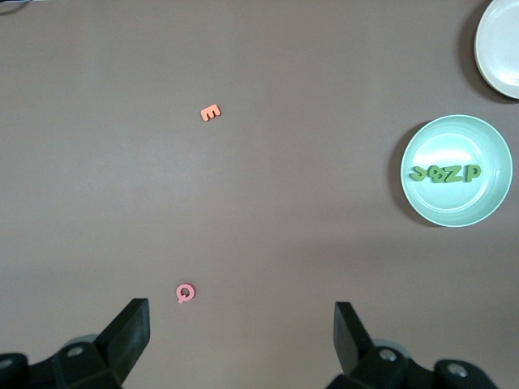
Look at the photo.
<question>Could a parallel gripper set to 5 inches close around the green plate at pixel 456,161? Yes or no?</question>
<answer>no</answer>
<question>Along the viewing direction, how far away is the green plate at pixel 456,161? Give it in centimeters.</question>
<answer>roughly 56.9 centimeters</answer>
